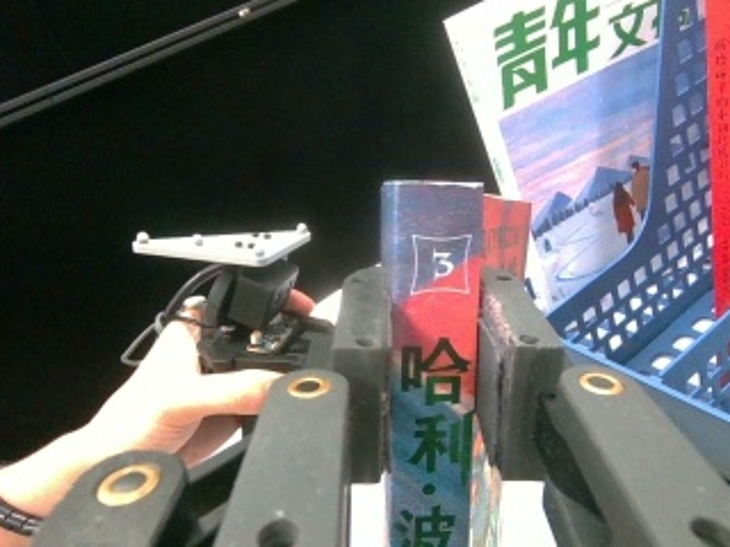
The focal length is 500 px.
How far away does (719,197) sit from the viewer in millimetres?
231

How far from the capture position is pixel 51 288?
1186 mm

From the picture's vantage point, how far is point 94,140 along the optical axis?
1.143m

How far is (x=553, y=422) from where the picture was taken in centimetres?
7.2

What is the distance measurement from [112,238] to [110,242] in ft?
0.042

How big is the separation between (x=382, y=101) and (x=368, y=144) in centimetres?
13.4

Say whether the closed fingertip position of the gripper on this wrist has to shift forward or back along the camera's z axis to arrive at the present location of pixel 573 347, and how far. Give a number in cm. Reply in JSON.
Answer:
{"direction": "forward", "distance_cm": 16.5}

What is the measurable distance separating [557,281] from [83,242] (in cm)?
114.5

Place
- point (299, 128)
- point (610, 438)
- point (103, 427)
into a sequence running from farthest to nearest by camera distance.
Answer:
point (299, 128) → point (103, 427) → point (610, 438)

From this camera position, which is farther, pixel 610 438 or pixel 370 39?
pixel 370 39

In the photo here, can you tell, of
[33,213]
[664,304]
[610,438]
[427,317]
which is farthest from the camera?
[33,213]

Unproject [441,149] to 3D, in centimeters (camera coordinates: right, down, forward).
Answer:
(25.3, -40.9, 162.4)

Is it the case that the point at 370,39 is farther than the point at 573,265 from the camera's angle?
Yes

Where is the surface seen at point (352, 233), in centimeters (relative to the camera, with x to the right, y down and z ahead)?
(-3.7, -12.4, 154.7)

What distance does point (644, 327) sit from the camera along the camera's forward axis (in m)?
0.357

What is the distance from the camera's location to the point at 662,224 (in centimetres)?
33.7

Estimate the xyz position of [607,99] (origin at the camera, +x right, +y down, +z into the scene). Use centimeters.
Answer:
(17.8, -12.8, 35.5)

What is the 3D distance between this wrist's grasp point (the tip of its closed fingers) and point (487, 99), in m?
0.265

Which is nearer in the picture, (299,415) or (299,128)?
(299,415)

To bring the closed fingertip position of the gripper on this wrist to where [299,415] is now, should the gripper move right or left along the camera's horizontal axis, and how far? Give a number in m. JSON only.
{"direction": "left", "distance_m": 0.021}

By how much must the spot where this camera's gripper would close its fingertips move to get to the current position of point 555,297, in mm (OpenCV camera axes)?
(142, 13, 285)

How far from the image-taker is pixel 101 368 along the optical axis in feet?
4.262

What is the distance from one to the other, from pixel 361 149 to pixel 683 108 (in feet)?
3.991

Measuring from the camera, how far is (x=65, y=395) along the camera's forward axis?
127.9 centimetres

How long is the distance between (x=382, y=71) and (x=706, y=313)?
1.272 metres

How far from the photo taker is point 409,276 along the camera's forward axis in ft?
0.287

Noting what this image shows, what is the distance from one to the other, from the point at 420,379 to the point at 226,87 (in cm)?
131.2
